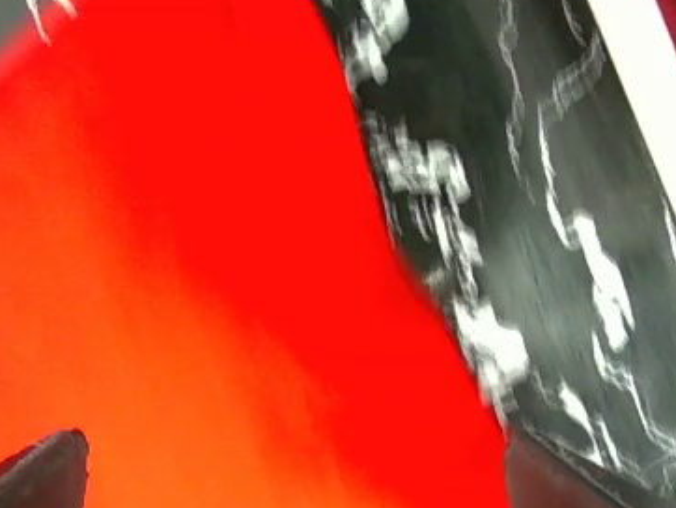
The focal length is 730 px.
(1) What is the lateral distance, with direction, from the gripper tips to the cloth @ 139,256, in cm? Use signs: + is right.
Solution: -6.9
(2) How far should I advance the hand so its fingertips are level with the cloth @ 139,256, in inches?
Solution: 6.2
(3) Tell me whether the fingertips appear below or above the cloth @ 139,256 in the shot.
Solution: below
